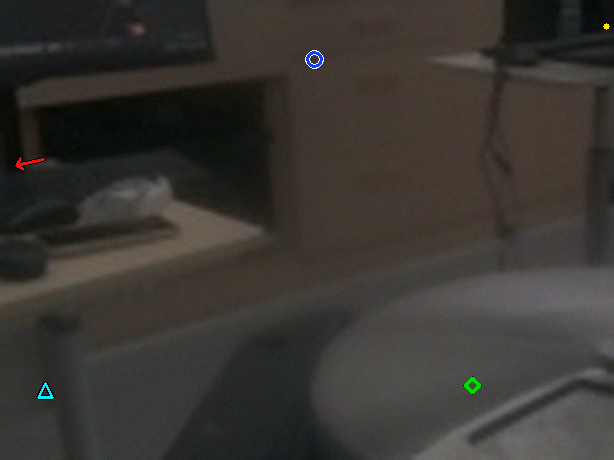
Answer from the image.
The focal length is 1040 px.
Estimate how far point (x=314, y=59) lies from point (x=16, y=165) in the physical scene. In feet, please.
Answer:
Roughly 4.2 feet.
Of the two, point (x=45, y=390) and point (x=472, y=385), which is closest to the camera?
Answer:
Going with point (x=472, y=385).
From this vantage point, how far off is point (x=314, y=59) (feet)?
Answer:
Somewhere near 9.1 feet.
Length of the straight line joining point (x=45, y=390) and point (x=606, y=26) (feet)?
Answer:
~3.7 feet
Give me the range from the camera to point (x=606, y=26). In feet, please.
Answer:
6.1 feet, roughly.
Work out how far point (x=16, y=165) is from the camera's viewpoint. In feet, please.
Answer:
I'd say 5.3 feet.
